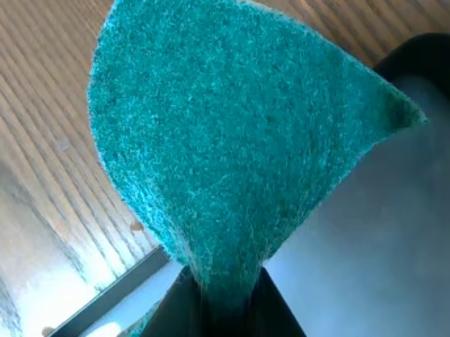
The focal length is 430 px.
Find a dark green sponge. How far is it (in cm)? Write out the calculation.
Location: (242, 113)
Edges: (111, 12), (314, 207)
Apparent size = sqrt((314 - 111)**2 + (207 - 12)**2) = 281 px
Real size ~ 5.9 cm
Depth = focal length * real size / apparent size = 430 * 5.9 / 281 = 9.0 cm
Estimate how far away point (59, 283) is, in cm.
23.1
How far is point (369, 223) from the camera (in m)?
0.22
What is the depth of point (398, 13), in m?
0.24
